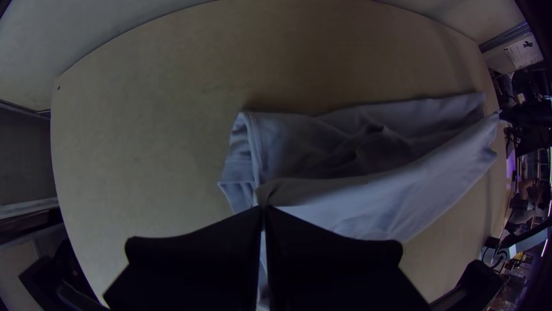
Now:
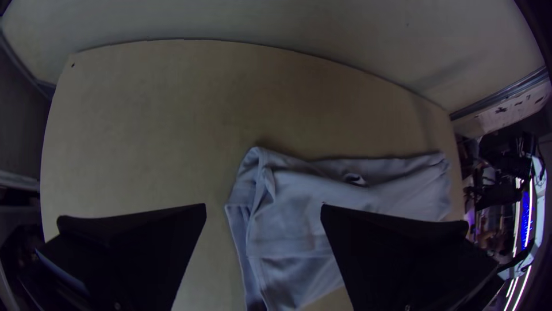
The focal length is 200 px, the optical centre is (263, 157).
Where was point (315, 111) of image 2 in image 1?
[317, 53]
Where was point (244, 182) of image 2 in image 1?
[235, 154]
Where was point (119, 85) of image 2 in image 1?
[100, 88]
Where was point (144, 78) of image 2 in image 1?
[120, 73]
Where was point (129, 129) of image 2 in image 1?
[116, 127]
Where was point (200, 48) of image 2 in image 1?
[169, 22]
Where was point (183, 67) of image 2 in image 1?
[154, 48]
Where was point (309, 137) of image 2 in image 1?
[313, 85]
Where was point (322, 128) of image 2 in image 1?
[329, 71]
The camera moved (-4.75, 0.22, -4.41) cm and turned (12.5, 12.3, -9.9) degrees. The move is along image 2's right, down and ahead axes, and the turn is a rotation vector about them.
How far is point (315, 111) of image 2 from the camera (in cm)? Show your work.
Same point in image 1: (317, 53)
Lens distortion: too large to triangulate
Estimated depth ≈ 29.6 cm
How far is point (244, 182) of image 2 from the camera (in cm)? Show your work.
Same point in image 1: (235, 154)
Lens distortion: small
Corrected for the turn = (235, 154) rotated by (-12.5, -12.3, 9.9) degrees = (185, 190)
Parallax in x = 185 - 244 = -59 px
Pixels from centre = 185 - 263 = -78 px
Depth = (focal length · move right - pixels from centre · move ahead) / parallax = (200 · (-4.75) - (-78) · (-4.41)) / (-59) = (-950 - 343.98) / (-59) = -1293.98 / (-59) = 21.9 cm
